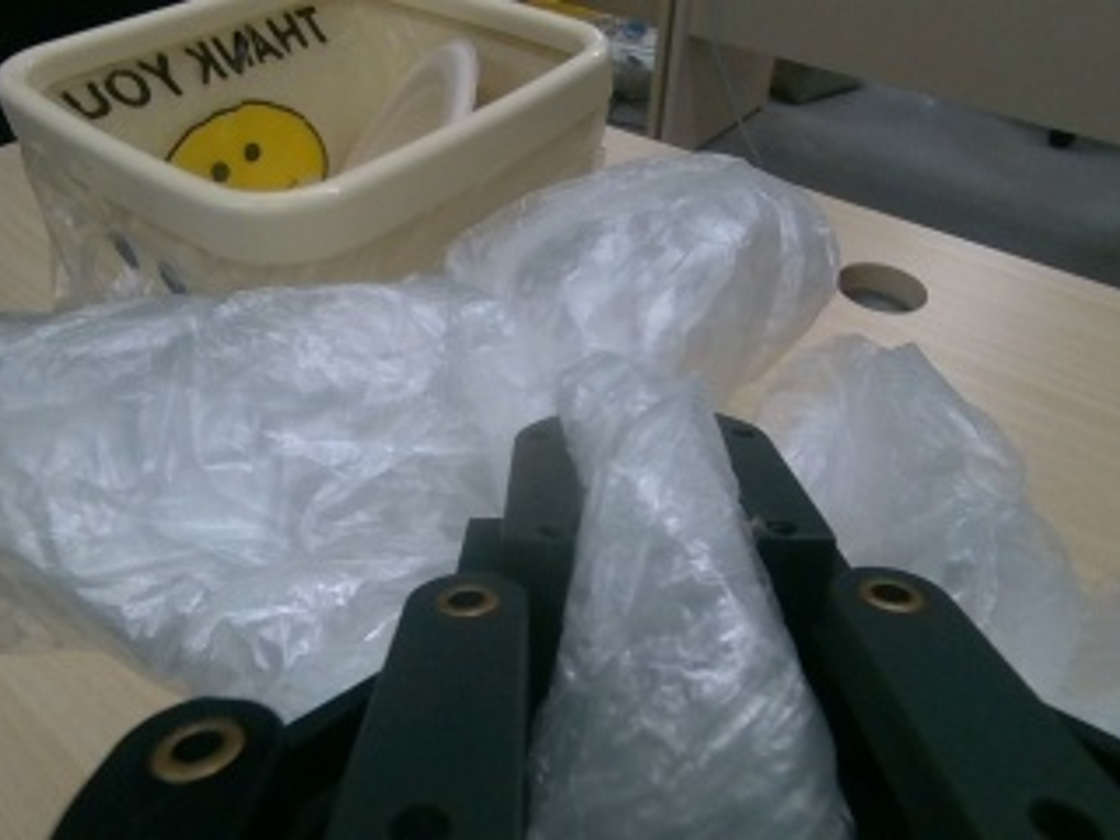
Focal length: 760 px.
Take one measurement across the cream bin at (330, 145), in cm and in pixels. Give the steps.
Physical span ≈ 18.9 cm
Edges: (25, 163), (604, 113)
Apparent span = √((604 − 25)² + (163 − 113)²) = 581 px
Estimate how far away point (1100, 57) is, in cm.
130.3
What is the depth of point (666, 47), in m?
1.701
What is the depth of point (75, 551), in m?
0.119
